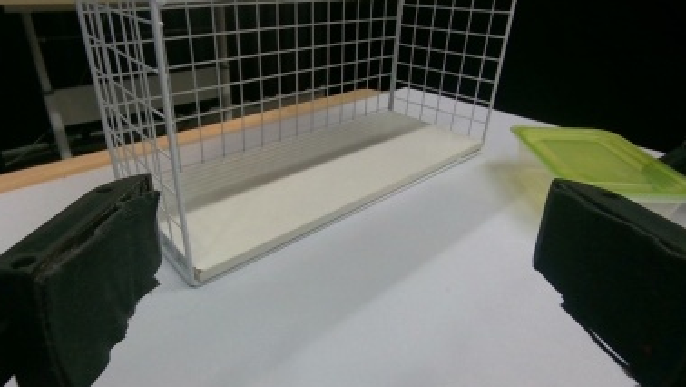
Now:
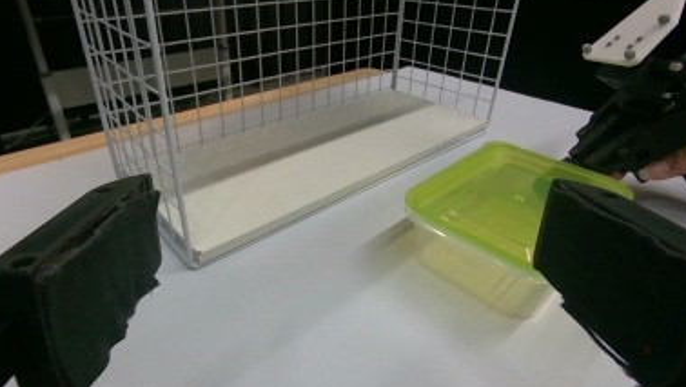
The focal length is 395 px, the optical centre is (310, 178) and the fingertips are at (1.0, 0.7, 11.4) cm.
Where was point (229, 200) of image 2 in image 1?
[230, 219]
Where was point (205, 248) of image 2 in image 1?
[206, 266]
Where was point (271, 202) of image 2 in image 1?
[271, 221]
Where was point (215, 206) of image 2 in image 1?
[216, 224]
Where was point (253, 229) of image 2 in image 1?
[253, 248]
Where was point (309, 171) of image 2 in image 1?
[308, 190]
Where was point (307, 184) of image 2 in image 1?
[307, 203]
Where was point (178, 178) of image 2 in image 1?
[181, 197]
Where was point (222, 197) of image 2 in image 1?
[223, 215]
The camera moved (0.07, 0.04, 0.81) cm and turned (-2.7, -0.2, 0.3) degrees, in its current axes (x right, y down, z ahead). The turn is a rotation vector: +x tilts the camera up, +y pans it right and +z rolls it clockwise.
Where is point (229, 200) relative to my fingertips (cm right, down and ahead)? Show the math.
In image 1: (230, 219)
Lens distortion: small
Without the rotation = (230, 219) rotated by (2.7, 0.2, -0.3) degrees = (232, 201)
Disparity in x = 232 - 229 = 3 px, too small to triangulate
Depth by eye ≈ 32.6 cm
Right of the camera = (x - centre x) * depth / focal length = (229 - 310) * 32.6 / 395 = -6.7 cm
Down from the camera = (y - centre y) * depth / focal length = (200 - 178) * 32.6 / 395 = 1.8 cm
Offset = (right, down, depth) - fingertips = (-6.7, 1.8, 32.6) - (1.0, 0.7, 11.4) = (-7.7, 1.1, 21.2) cm
Between the fingers? no
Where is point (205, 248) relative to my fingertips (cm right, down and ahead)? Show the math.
In image 1: (206, 266)
Lens distortion: small
Without the rotation = (206, 266) rotated by (2.7, 0.2, -0.3) degrees = (209, 247)
Disparity in x = 209 - 205 = 4 px, too small to triangulate
Depth by eye ≈ 27.5 cm
Right of the camera = (x - centre x) * depth / focal length = (205 - 310) * 27.5 / 395 = -7.3 cm
Down from the camera = (y - centre y) * depth / focal length = (248 - 178) * 27.5 / 395 = 4.9 cm
Offset = (right, down, depth) - fingertips = (-7.3, 4.9, 27.5) - (1.0, 0.7, 11.4) = (-8.3, 4.2, 16.1) cm
Between the fingers? no
